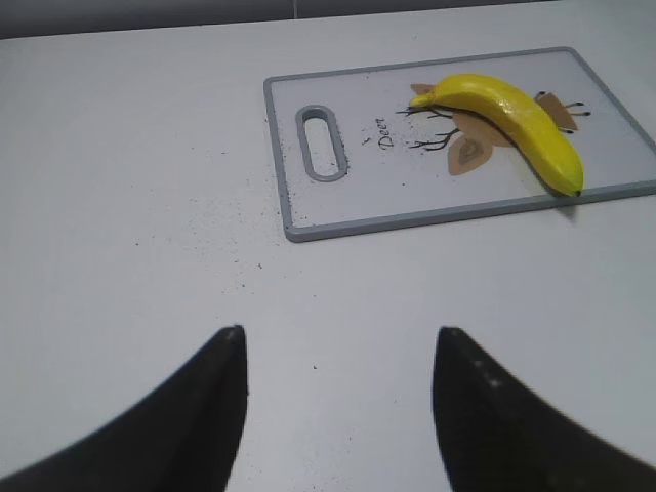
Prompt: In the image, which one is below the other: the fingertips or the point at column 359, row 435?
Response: The point at column 359, row 435

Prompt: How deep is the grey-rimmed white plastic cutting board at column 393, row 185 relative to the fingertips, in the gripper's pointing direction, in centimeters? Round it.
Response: 34cm

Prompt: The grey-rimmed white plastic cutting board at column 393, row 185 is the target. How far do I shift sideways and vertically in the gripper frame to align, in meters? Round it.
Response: Right by 0.05m, down by 0.05m

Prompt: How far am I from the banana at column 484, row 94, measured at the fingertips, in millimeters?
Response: 432mm

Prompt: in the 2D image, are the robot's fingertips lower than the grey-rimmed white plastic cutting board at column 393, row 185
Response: Yes

